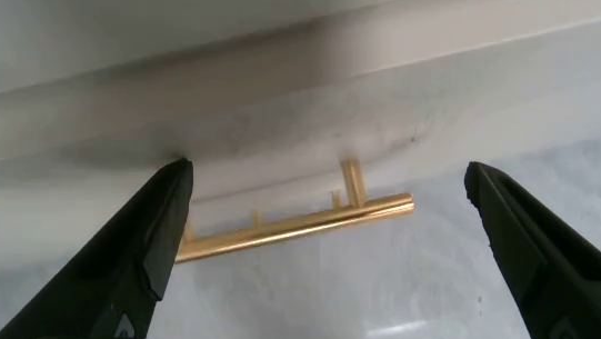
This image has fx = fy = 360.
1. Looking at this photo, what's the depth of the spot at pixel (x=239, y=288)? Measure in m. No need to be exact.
0.65
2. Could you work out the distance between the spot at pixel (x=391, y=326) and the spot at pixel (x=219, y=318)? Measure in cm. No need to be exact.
30
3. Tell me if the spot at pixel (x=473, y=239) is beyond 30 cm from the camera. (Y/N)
Y
